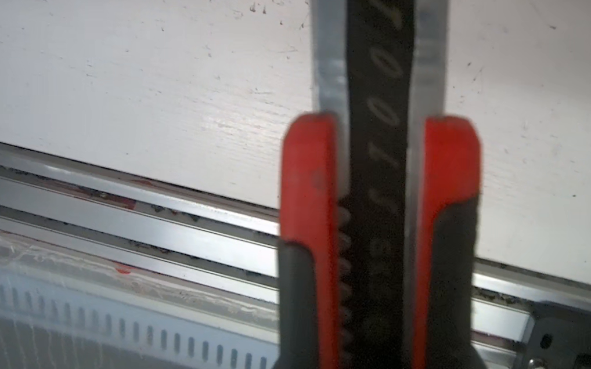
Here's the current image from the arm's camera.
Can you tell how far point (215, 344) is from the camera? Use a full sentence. Point (215, 344) has a depth from the camera of 320 millimeters.
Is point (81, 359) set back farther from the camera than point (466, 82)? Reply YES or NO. YES.
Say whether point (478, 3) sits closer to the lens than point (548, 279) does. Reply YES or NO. YES.
